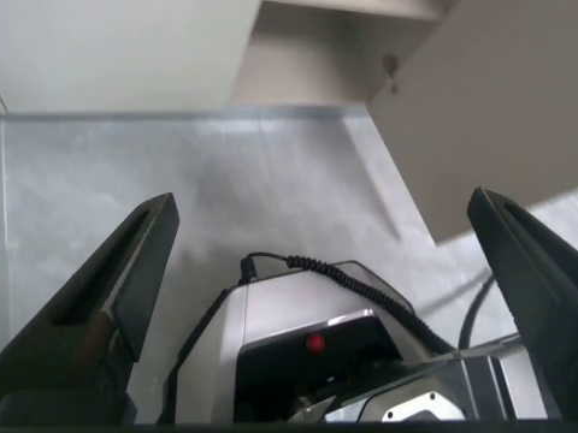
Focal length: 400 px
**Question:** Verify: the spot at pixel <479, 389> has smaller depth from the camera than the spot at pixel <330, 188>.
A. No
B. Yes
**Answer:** B. Yes

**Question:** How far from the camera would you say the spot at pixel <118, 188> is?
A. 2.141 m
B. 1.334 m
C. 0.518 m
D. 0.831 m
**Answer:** D. 0.831 m

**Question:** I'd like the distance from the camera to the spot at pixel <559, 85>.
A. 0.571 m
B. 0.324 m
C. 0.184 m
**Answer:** A. 0.571 m

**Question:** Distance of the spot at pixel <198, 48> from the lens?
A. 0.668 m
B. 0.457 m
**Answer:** A. 0.668 m

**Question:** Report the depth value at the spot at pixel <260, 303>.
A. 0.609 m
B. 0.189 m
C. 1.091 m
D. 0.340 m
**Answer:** A. 0.609 m

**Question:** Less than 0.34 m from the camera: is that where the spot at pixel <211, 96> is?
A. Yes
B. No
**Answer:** B. No

